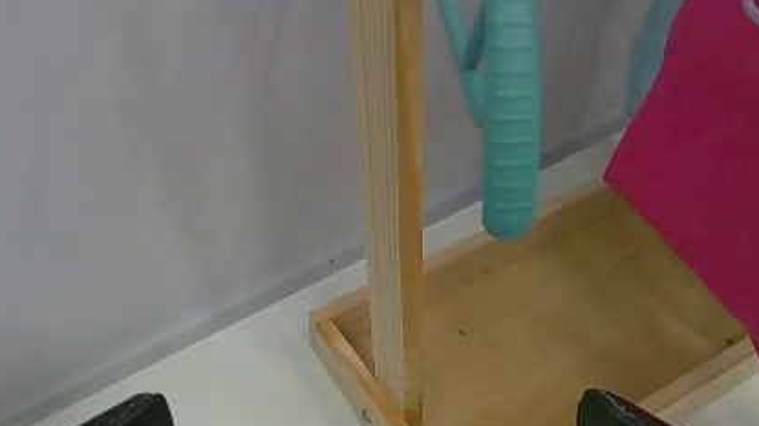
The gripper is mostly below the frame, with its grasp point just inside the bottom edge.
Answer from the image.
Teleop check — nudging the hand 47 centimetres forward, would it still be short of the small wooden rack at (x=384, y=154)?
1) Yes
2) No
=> 2) No
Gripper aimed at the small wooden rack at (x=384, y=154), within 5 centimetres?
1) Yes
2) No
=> 2) No
